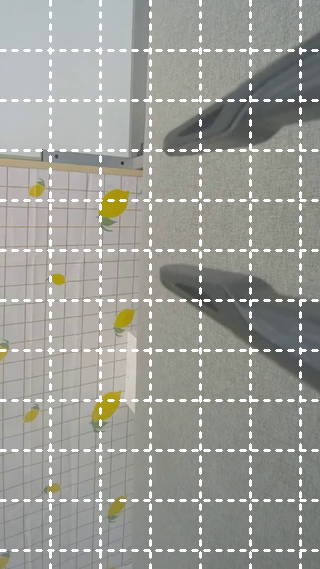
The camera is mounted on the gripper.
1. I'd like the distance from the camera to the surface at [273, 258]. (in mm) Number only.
251
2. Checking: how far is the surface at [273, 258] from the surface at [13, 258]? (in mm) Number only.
655
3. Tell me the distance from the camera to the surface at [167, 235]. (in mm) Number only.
373
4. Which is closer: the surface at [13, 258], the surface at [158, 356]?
surface at [158, 356]
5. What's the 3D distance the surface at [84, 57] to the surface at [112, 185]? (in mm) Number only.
397
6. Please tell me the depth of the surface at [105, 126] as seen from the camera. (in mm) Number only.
943
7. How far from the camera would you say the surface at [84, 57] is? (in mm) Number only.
866
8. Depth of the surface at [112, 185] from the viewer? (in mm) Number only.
834
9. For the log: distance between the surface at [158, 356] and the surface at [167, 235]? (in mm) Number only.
137
